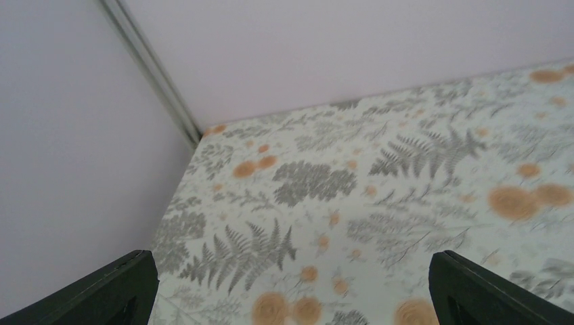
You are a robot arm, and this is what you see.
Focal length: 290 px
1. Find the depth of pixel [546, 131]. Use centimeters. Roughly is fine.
Looks like 37 cm.
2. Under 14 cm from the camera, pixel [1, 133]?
no
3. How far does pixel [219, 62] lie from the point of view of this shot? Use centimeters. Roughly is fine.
I'd say 53 cm.
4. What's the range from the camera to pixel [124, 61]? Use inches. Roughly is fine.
About 19 in from the camera.
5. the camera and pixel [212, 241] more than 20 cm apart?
yes
